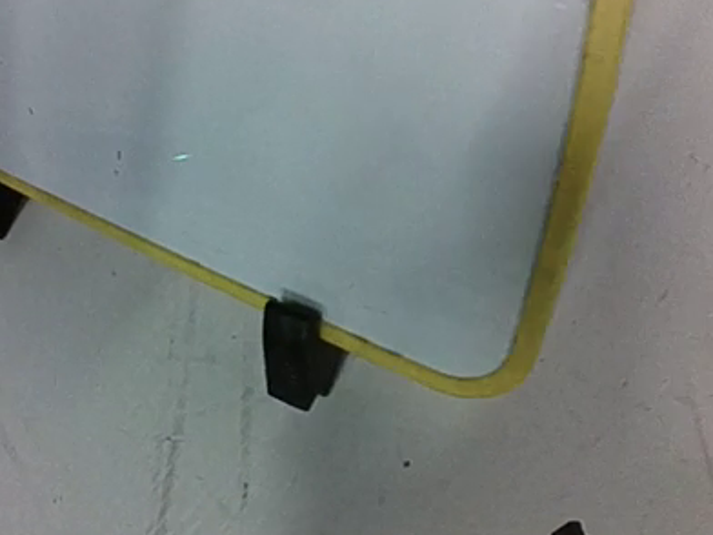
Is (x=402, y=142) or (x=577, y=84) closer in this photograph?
(x=577, y=84)

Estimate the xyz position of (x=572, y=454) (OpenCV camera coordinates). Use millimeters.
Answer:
(60, 51, 161)

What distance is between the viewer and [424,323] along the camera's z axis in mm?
140

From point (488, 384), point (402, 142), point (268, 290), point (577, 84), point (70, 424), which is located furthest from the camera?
point (70, 424)

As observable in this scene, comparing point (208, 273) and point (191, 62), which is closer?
point (191, 62)

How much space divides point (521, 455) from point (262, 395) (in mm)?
79

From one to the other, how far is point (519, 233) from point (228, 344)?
11.3 centimetres

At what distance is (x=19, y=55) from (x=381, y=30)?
0.12 meters

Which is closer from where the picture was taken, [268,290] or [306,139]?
[306,139]

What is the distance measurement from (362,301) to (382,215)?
0.084 ft

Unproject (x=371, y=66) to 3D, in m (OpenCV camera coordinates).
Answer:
(0.003, -0.037, 0.111)

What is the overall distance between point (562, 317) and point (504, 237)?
70 millimetres

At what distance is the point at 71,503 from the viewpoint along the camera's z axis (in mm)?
189

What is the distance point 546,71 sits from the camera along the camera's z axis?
0.314 feet

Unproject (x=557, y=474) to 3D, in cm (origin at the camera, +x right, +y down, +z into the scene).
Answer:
(5.6, 5.6, 16.0)

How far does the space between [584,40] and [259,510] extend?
15.1 cm

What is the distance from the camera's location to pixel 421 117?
112 millimetres

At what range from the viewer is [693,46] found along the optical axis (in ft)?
0.65

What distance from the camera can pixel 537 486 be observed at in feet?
0.53

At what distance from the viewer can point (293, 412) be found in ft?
0.60

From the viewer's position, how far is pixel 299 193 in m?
0.14

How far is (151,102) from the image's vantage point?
0.15 metres

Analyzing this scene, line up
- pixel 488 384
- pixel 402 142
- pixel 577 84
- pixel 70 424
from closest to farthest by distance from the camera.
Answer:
pixel 577 84 → pixel 402 142 → pixel 488 384 → pixel 70 424
